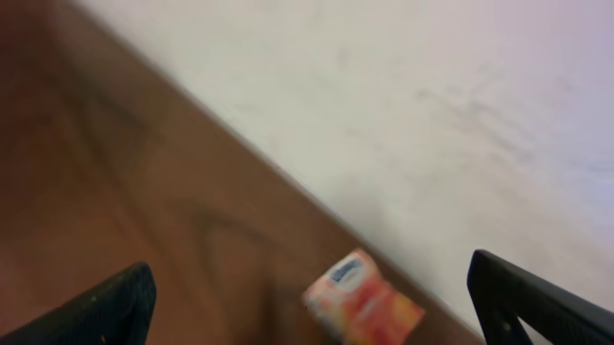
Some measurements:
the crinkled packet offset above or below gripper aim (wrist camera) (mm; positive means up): -104
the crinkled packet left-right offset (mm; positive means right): 43
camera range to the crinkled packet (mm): 210
